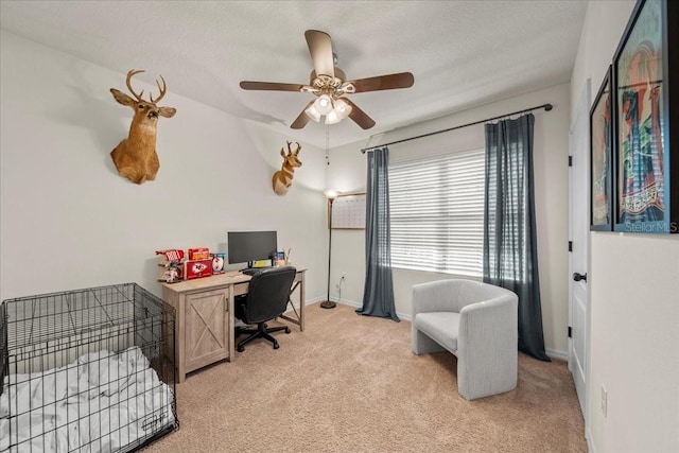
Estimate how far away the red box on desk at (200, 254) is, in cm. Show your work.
Edge pixels: (187, 254), (210, 252)
True span ~ 22.5 cm
Span in the image = sqrt((210 - 187)**2 + (254 - 252)**2) = 23 px
Focal length ~ 260 px
Distance from the camera = focal length * true span / span in the image = 260 * 22.5 / 23 = 254.3 cm
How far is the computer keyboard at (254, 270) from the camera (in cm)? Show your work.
Edge pixels: (241, 269), (273, 268)
True span ~ 34.6 cm
Span in the image = sqrt((273 - 241)**2 + (269 - 268)**2) = 32 px
Distance from the camera = focal length * true span / span in the image = 260 * 34.6 / 32 = 281.1 cm
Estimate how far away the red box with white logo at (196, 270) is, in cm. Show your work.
Edge pixels: (184, 270), (212, 267)
True span ~ 27.9 cm
Span in the image = sqrt((212 - 184)**2 + (270 - 267)**2) = 28 px
Distance from the camera = focal length * true span / span in the image = 260 * 27.9 / 28 = 259.1 cm
